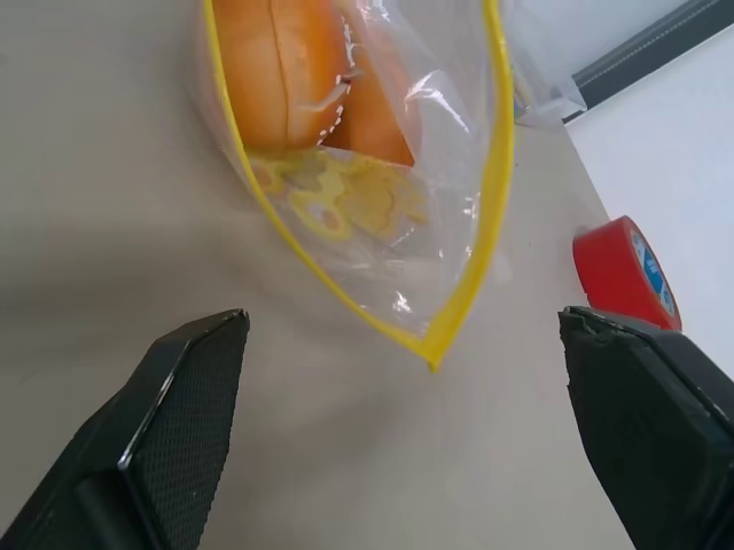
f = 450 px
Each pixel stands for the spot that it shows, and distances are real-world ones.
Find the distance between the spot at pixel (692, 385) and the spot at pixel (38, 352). 12 cm.
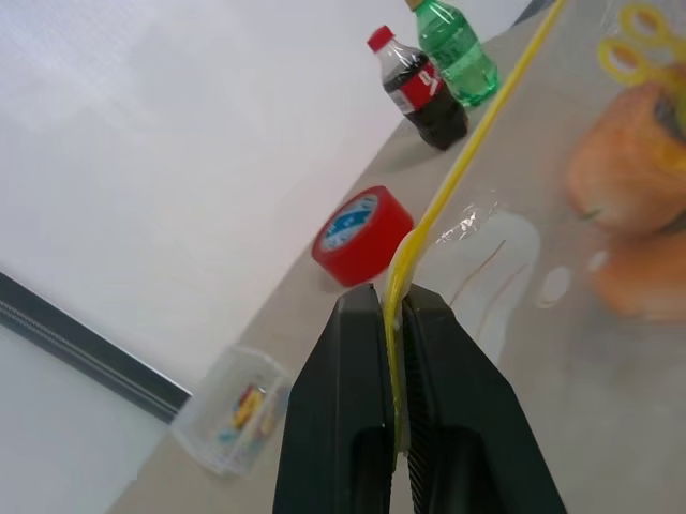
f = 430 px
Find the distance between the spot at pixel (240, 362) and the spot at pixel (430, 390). 41 cm.
